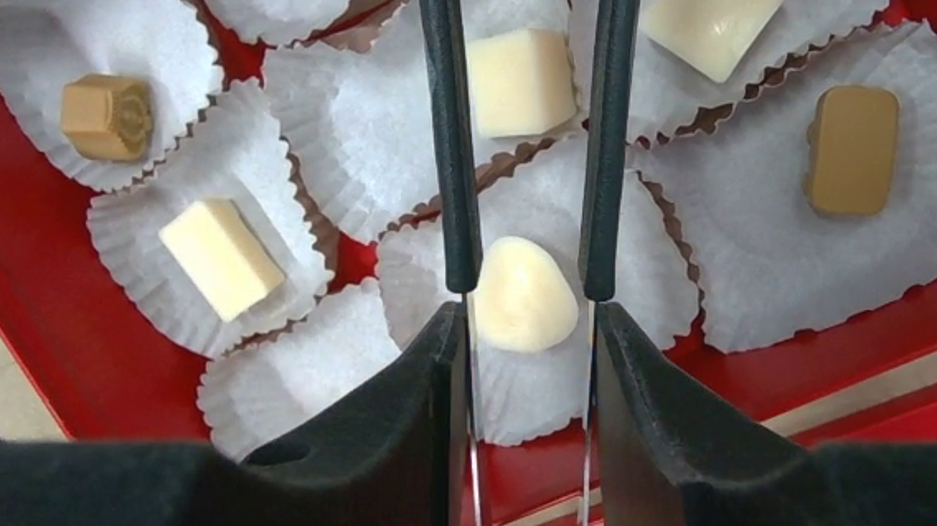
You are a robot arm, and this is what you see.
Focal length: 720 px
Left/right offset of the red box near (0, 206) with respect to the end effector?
Left 156 mm
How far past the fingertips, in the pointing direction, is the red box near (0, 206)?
56 mm
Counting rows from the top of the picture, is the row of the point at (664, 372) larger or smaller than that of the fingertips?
Larger
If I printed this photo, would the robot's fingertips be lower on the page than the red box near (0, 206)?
Yes
